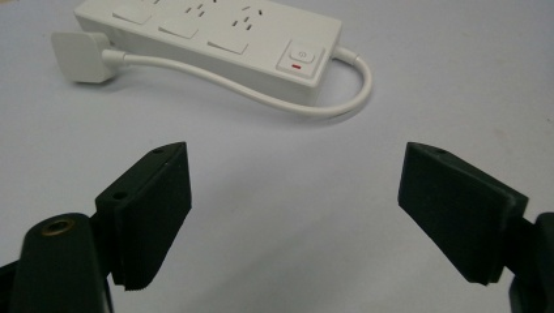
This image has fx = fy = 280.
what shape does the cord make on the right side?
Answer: it bends round in a u-shaped loop.
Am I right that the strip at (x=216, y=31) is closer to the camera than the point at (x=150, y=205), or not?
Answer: No.
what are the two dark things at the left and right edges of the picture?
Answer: the gripper's fingers
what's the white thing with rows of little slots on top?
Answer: a power strip
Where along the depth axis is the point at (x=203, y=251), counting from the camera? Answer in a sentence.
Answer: Seen from the camera, the point at (x=203, y=251) lies at a depth of 0.165 metres.
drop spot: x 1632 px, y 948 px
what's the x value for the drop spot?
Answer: the x value for the drop spot is 1632 px.
